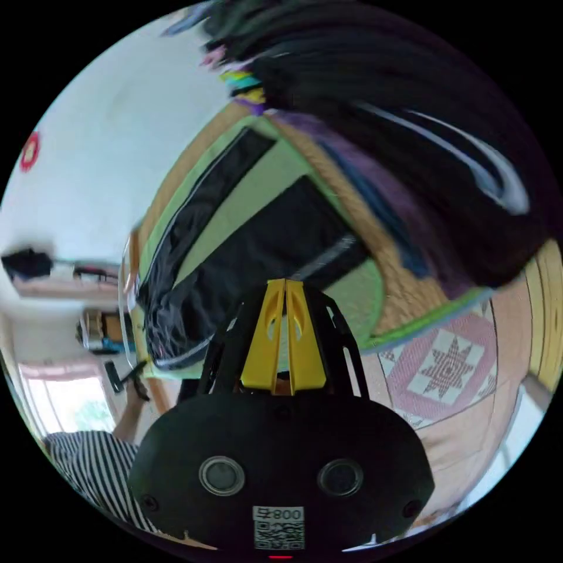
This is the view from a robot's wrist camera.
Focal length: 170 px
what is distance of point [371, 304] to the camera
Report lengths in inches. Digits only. 9.1
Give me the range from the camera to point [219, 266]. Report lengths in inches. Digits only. 15.7
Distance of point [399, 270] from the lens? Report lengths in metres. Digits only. 0.209
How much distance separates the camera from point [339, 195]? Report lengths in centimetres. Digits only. 25.6
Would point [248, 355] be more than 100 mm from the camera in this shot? Nope.
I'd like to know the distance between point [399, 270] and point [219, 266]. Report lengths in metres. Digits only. 0.383
